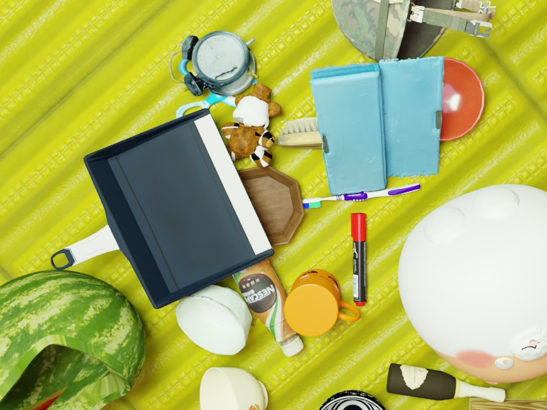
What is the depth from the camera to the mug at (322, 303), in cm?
90.1
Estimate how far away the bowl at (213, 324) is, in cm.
91.2
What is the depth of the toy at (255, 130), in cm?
88.6
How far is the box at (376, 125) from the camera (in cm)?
83.1
